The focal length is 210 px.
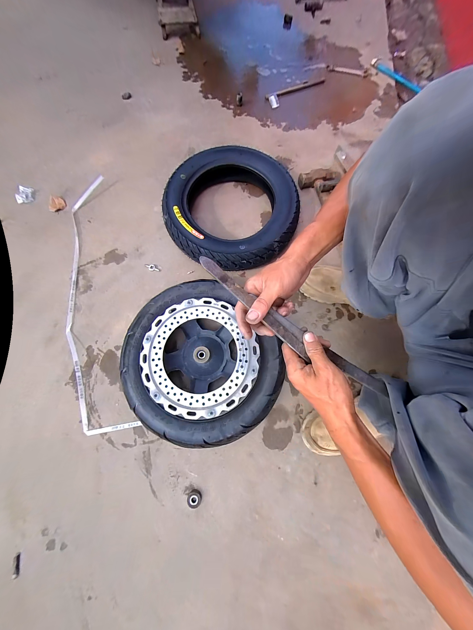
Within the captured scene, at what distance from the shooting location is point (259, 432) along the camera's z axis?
51.6 centimetres

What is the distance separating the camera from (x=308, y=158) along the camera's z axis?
2.383ft

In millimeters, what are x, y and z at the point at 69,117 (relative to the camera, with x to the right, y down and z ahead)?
(-667, -786, 834)

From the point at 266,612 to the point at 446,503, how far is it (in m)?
0.57

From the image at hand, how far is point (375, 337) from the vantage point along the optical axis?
56.1 centimetres

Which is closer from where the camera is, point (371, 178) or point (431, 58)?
point (371, 178)

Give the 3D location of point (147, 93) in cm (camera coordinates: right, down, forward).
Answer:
(-35.3, -87.8, 83.1)

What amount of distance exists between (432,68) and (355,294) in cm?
111.7

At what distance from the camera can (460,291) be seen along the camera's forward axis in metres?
0.23

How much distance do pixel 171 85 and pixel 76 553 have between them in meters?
1.50

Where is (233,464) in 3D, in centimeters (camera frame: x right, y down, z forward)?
(-0.7, 35.2, 49.3)

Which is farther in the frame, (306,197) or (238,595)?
(306,197)

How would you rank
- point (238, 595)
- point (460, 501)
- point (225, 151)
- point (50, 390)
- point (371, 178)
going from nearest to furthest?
point (460, 501) → point (371, 178) → point (238, 595) → point (50, 390) → point (225, 151)

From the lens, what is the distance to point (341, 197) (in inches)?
12.00

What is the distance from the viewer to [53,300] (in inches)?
23.93

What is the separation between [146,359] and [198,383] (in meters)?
0.14

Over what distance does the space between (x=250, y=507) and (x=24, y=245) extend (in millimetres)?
985

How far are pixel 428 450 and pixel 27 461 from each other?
2.541 feet

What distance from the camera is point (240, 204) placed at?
26.76 inches

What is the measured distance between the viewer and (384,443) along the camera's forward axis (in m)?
0.41

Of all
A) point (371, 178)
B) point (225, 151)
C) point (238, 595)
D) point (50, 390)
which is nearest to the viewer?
point (371, 178)

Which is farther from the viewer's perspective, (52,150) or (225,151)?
(52,150)

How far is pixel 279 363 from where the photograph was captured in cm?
48.0
